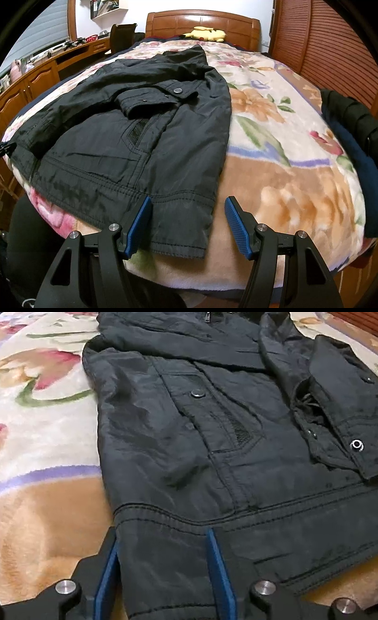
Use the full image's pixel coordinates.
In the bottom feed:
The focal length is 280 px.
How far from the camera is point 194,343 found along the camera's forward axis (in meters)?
0.367

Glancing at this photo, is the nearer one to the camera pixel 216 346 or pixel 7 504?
pixel 7 504

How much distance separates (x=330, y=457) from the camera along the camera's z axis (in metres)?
0.170

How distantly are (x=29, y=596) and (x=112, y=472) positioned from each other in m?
0.070

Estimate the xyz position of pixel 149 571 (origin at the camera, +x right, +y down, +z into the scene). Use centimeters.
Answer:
(-1.4, 3.8, 9.4)

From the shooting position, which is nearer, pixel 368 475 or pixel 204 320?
pixel 368 475

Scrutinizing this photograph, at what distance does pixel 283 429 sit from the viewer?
19.8cm

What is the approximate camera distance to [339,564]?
12.5 cm

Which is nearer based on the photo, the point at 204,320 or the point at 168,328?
the point at 168,328

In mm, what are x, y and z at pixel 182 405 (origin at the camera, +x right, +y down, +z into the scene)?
(-5, -52, 236)

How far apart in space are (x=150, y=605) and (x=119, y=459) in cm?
7.5

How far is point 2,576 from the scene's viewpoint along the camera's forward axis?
9.9 cm

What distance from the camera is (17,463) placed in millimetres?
161

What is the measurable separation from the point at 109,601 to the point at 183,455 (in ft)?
0.325

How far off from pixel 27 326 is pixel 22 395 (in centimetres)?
36.2

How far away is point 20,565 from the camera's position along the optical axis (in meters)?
0.105

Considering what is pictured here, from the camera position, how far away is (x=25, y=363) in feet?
1.039

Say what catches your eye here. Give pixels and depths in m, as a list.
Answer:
- black jacket (243, 437): 0.185 m
